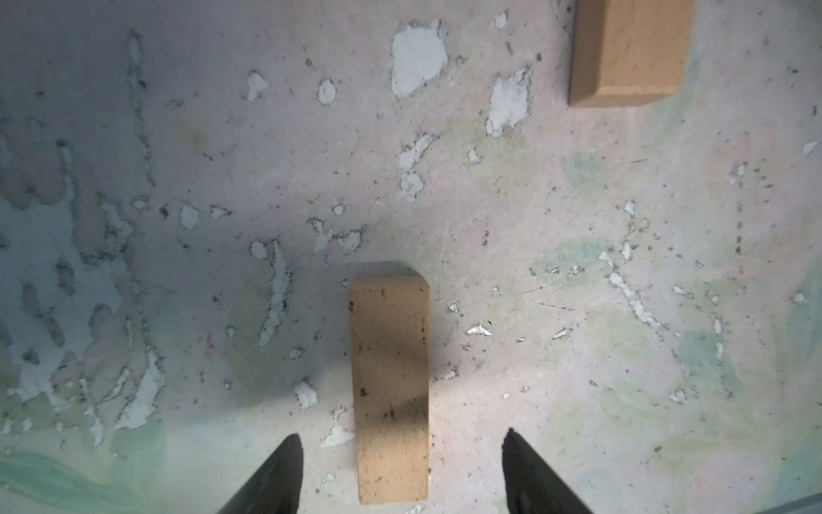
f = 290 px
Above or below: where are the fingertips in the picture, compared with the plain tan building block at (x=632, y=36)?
Below.
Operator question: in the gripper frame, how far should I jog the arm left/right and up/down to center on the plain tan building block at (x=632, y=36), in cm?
7 centimeters to the right, 11 centimeters up.
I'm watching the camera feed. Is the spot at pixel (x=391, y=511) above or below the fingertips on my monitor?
Below.
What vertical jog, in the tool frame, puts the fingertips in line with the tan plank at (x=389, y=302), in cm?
3 centimeters up.
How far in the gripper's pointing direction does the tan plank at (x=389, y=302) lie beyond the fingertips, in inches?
1 inch.
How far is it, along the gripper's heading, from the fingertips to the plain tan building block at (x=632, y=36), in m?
0.05 meters.
